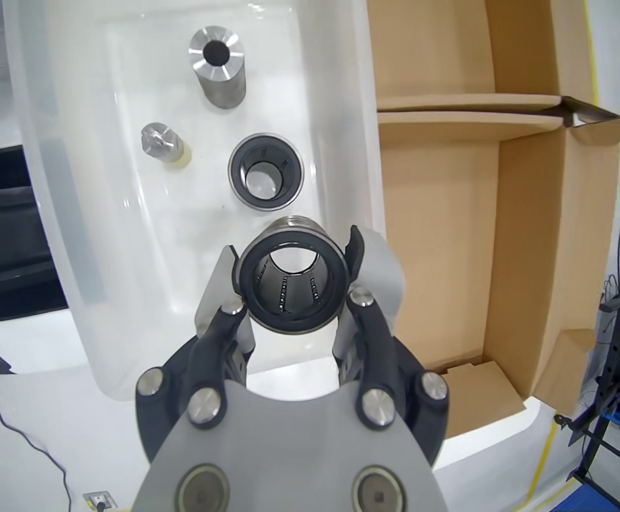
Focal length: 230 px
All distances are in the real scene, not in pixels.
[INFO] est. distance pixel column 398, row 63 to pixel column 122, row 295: 0.354 meters
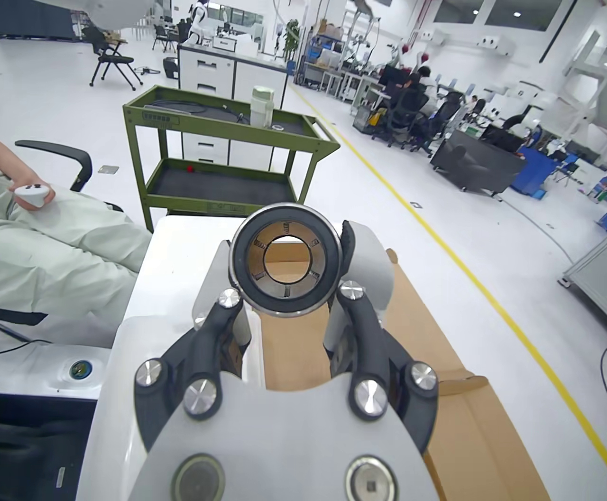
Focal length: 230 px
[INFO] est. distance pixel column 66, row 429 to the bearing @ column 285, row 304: 0.784 meters
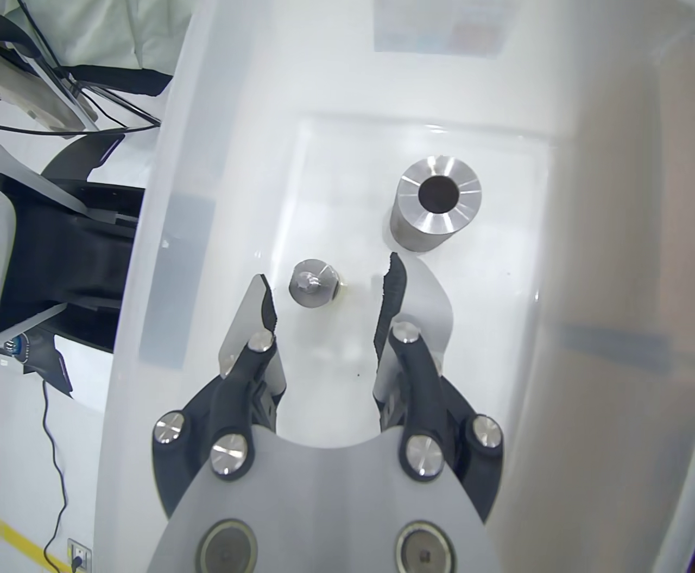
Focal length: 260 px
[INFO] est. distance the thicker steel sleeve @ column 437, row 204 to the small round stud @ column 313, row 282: 0.069 meters
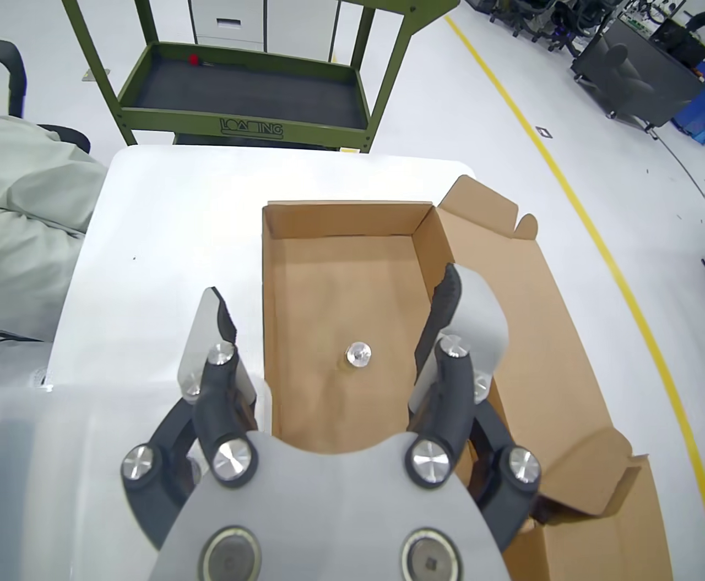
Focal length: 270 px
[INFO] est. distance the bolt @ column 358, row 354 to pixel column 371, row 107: 1.689 meters
